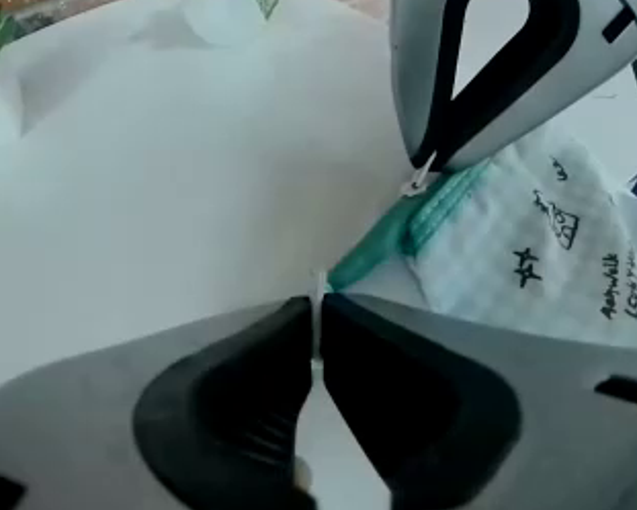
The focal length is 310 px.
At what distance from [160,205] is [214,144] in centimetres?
4.2

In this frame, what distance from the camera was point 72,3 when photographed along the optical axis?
6.59 inches

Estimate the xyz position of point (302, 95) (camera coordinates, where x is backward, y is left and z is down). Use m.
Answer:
(-0.167, 0.010, -0.095)

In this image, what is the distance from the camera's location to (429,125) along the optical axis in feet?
0.361

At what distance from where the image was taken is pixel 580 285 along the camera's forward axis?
0.103 meters

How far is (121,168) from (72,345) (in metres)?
0.083

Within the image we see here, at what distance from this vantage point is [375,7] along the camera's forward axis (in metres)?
0.475

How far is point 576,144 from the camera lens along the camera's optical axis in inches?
5.86

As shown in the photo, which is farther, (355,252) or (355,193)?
(355,193)

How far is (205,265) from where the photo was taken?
0.409 ft

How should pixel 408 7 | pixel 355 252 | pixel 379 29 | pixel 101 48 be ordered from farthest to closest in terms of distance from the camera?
1. pixel 379 29
2. pixel 101 48
3. pixel 355 252
4. pixel 408 7

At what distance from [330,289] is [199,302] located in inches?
2.03

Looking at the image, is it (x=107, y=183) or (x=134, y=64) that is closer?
(x=107, y=183)

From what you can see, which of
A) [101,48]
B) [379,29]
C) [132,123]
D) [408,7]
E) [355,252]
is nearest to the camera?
[408,7]

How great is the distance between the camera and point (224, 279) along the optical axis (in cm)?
12.4

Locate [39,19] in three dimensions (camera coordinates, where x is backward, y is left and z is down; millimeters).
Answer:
(-159, 254, -184)

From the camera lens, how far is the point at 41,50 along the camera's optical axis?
15.7 cm

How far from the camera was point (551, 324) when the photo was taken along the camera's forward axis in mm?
104

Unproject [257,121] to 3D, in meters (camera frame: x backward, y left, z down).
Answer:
(-0.155, 0.034, -0.071)

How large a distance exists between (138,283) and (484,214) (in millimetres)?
144

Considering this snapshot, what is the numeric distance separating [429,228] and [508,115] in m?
0.053

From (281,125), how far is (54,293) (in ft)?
0.444
